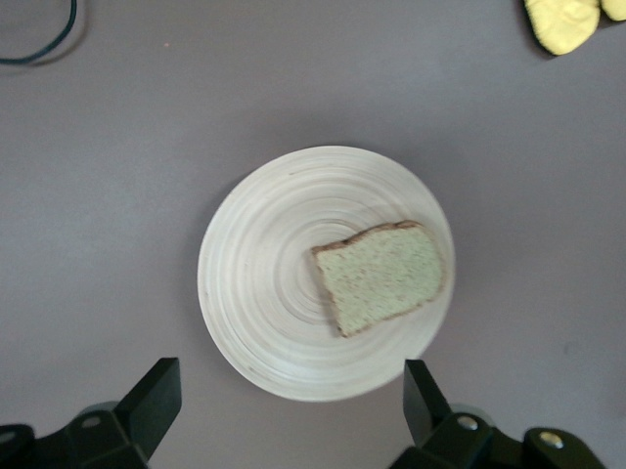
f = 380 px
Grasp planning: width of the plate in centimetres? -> 30.4 cm
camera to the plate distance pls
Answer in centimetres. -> 43.9 cm
